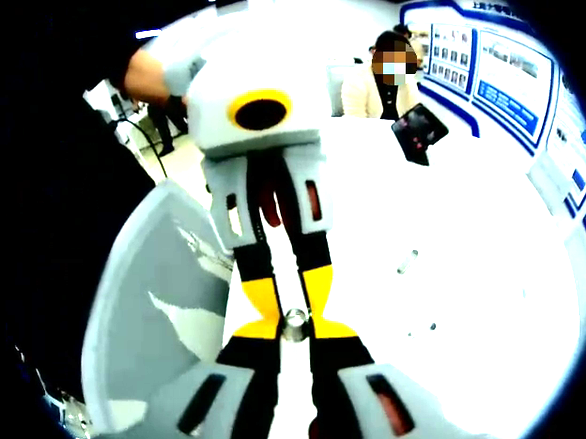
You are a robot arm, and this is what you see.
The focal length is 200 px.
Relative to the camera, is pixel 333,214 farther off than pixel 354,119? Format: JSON {"answer": false}
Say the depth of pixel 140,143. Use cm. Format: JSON {"answer_cm": 266}
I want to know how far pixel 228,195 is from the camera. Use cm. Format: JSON {"answer_cm": 12}
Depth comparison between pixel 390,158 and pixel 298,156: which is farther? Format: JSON {"answer": "pixel 390,158"}
